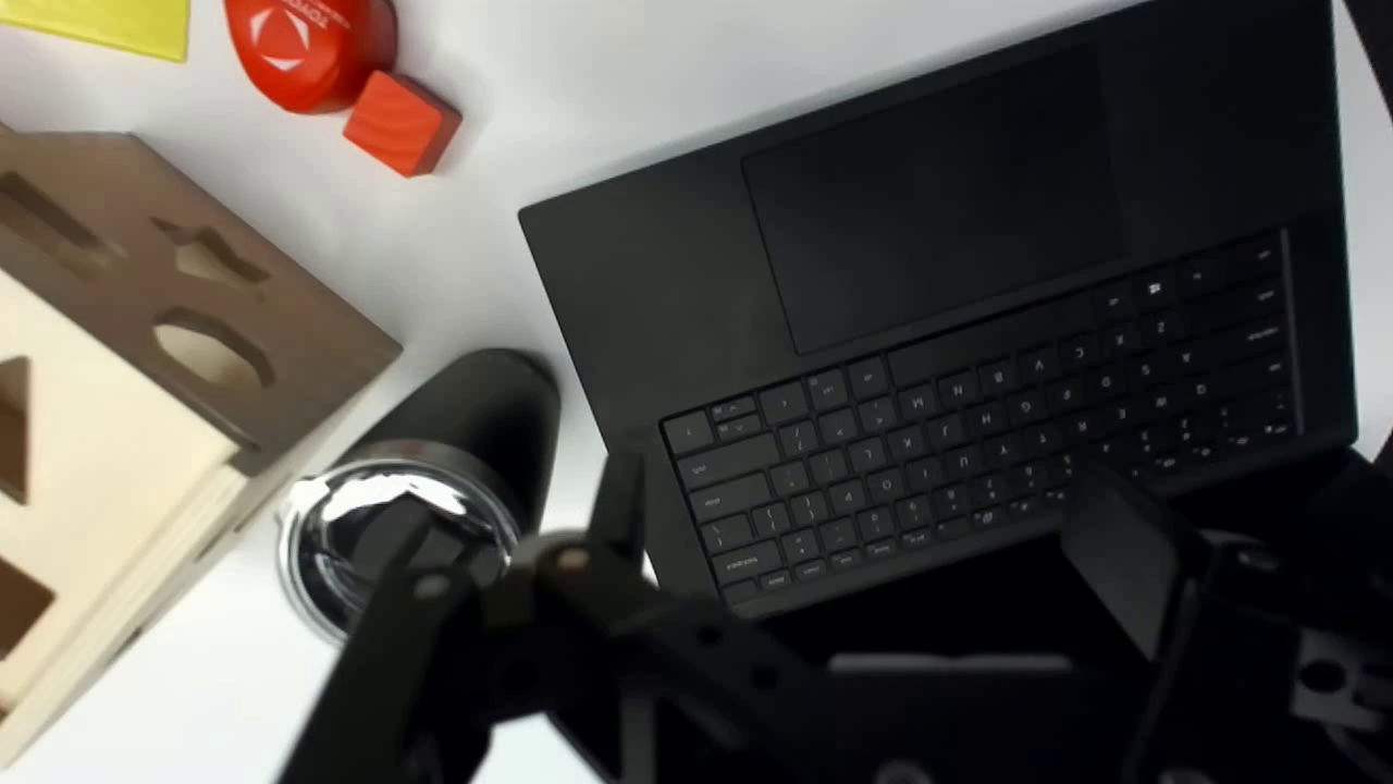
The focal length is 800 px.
> What does the keyboard measure lengthwise? A rough figure will do. Say it as you would aloud.
eleven inches
